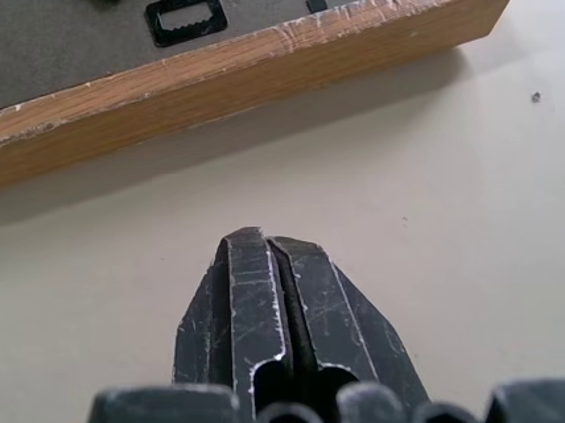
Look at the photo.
The depth at the surface at (x=157, y=328) is 12.7 cm.
The depth at the surface at (x=499, y=359) is 12.6 cm.
The depth at the surface at (x=337, y=53) is 13.9 cm.
The depth at the surface at (x=145, y=378) is 12.2 cm.
The depth at the surface at (x=28, y=225) is 13.5 cm.
The depth at the surface at (x=232, y=156) is 14.5 cm.
Seen from the camera, the surface at (x=403, y=86) lies at a depth of 15.4 cm.
